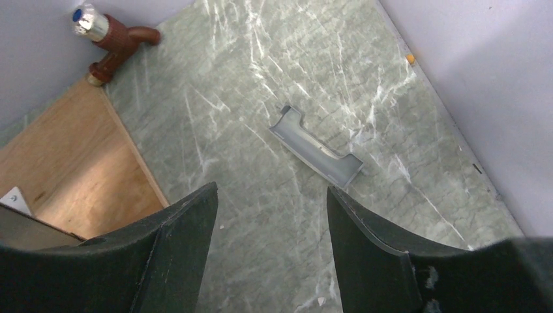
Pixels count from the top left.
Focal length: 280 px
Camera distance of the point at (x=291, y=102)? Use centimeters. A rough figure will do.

32

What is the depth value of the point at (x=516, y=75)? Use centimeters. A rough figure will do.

19

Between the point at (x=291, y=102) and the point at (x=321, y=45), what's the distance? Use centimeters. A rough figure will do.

7

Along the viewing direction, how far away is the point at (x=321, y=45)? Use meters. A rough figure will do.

0.32

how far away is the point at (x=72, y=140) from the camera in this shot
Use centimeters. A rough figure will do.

37

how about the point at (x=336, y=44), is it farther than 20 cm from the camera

yes

